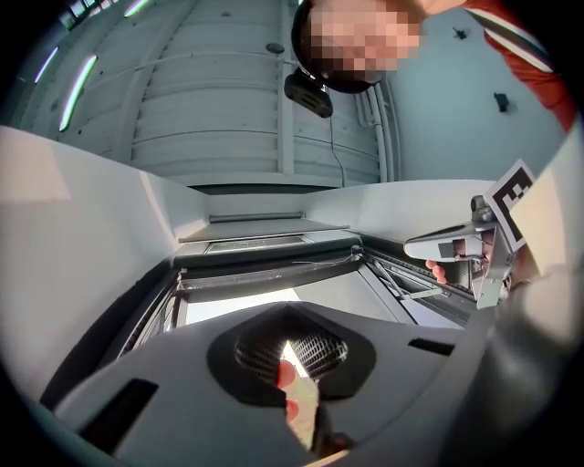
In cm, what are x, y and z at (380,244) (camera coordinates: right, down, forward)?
(35.6, 4.7, 49.2)

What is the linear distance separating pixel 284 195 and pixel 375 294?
3.140 feet

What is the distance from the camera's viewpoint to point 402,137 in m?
1.429

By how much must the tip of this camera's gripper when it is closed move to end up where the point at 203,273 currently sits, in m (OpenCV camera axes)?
(-0.255, 0.062, 0.241)

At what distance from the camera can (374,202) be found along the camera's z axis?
53.3 cm

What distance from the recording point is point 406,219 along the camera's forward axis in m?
0.408

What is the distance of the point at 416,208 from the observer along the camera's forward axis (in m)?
0.368

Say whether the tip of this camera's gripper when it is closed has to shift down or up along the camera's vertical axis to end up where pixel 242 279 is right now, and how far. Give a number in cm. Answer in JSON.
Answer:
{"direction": "down", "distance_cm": 8.3}

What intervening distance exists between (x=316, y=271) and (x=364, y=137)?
2.278 m

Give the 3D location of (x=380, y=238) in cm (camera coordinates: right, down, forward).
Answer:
(37.1, 2.3, 50.7)

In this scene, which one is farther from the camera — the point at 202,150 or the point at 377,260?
the point at 202,150

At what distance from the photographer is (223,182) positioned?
1.041m

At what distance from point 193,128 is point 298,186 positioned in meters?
1.243

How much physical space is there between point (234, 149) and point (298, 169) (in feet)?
2.378

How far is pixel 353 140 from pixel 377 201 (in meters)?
1.721

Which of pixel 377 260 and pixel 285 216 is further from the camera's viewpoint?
pixel 285 216

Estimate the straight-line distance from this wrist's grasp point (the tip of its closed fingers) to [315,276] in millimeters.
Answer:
383

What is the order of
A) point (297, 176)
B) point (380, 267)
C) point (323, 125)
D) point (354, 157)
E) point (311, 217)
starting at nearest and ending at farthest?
point (380, 267), point (311, 217), point (297, 176), point (323, 125), point (354, 157)

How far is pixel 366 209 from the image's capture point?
581 millimetres

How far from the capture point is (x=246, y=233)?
21.21 inches

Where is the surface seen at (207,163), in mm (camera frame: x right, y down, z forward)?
(-806, -679, 1152)

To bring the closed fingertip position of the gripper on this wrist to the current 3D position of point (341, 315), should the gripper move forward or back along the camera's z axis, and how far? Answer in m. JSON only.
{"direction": "back", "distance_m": 0.029}

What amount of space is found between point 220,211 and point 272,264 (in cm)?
79.2

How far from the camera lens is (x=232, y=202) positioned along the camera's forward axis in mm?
1011

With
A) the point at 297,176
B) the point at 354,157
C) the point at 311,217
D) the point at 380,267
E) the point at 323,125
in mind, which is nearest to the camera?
the point at 380,267

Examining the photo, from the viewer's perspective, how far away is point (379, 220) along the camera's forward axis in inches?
20.54
